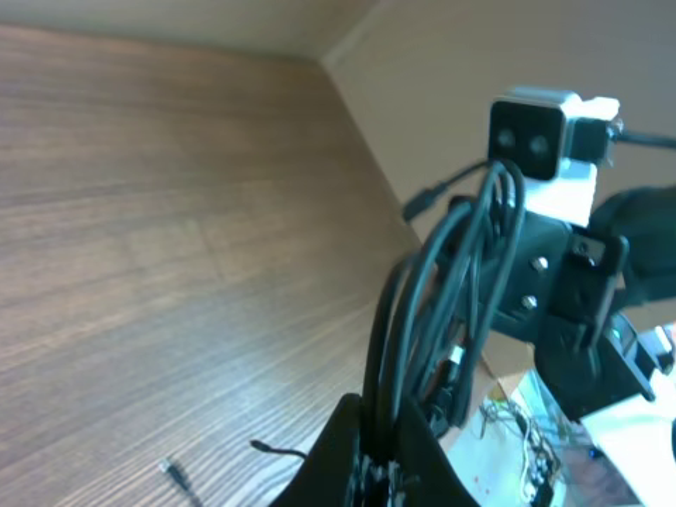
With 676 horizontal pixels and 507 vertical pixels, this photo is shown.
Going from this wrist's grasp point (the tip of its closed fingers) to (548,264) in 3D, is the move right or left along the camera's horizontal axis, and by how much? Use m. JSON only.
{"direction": "right", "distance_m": 0.099}

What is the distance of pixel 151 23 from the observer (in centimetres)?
69.4

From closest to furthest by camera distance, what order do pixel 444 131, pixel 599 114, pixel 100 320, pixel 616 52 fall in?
1. pixel 599 114
2. pixel 100 320
3. pixel 616 52
4. pixel 444 131

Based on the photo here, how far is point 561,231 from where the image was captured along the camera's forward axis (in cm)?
22.0

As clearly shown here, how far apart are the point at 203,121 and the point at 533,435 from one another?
2.487m

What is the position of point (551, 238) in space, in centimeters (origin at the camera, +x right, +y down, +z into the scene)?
(10.8, -0.8, 22.1)

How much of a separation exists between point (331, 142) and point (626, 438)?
2.429ft

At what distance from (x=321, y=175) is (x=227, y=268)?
0.294 m

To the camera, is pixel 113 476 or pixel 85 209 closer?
pixel 113 476

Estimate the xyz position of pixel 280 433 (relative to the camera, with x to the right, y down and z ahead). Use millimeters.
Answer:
(-70, 225, 579)

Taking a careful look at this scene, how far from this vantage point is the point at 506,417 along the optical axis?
2.361 metres

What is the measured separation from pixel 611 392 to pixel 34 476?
0.469 m

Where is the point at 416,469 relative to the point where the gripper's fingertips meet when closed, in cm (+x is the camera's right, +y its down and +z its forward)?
(0.3, -0.4, -3.3)

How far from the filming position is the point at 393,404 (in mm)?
81

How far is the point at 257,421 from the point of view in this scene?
0.565 metres

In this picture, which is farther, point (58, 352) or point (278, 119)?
point (278, 119)

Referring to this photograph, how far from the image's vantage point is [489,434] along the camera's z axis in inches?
86.99

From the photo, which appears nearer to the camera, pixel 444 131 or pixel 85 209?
pixel 85 209

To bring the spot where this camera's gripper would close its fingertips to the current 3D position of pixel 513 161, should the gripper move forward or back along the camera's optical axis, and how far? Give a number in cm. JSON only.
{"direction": "forward", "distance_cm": 14.0}

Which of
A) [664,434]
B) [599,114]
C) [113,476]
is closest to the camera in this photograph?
[599,114]

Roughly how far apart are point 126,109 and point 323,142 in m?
0.361

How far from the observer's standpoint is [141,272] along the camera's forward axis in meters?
0.552

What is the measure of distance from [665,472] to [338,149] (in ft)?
2.484

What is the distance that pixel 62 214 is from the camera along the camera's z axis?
523 millimetres

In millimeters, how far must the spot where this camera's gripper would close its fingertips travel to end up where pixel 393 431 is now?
17

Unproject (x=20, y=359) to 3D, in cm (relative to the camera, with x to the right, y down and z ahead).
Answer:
(-29.0, 9.8, 44.5)

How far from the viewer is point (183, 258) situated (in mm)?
595
